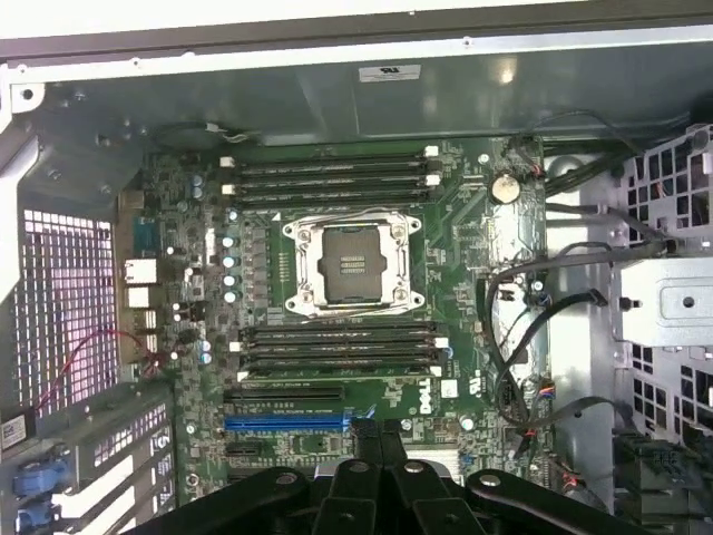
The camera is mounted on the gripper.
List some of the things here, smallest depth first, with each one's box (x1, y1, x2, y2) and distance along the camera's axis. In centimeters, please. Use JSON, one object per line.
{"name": "black cable", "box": [546, 203, 665, 240], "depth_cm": 29.7}
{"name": "black cable", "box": [512, 109, 643, 174], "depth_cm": 30.2}
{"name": "black cable", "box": [150, 120, 250, 152], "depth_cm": 30.8}
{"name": "black cable", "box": [495, 289, 608, 415], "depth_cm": 31.7}
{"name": "blue PCIe slot", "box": [225, 414, 351, 432], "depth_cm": 32.0}
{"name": "black RAM slot", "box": [236, 191, 431, 211], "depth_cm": 32.2}
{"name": "black RAM slot", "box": [240, 154, 430, 175], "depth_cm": 32.2}
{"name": "black RAM slot", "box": [242, 318, 437, 335], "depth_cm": 32.3}
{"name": "black RAM slot", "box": [236, 181, 426, 202], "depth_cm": 32.4}
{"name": "black RAM slot", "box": [226, 169, 426, 188], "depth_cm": 32.5}
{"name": "green motherboard", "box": [133, 138, 553, 503], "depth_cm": 32.6}
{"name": "black RAM slot", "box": [242, 354, 438, 371], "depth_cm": 32.6}
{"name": "silver CPU socket", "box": [283, 211, 426, 318], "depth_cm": 32.6}
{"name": "black RAM slot", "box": [246, 331, 432, 349], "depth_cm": 32.6}
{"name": "black RAM slot", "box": [224, 386, 344, 405], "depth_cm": 32.8}
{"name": "black RAM slot", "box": [246, 342, 433, 359], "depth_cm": 32.9}
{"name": "black RAM slot", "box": [225, 440, 262, 457], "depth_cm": 33.2}

